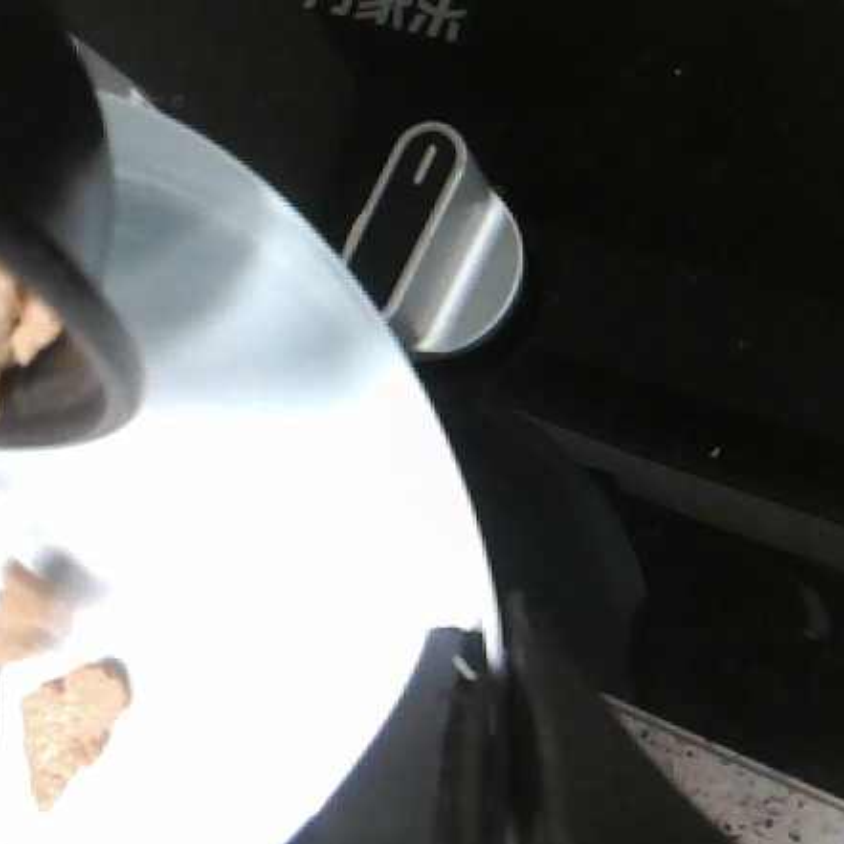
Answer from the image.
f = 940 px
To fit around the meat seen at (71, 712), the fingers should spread one inch.
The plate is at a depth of six inches.
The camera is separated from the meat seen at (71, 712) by six inches.
